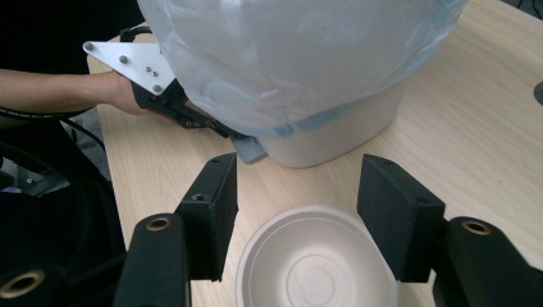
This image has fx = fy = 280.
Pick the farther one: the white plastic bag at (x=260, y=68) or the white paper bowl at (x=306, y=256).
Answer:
white paper bowl
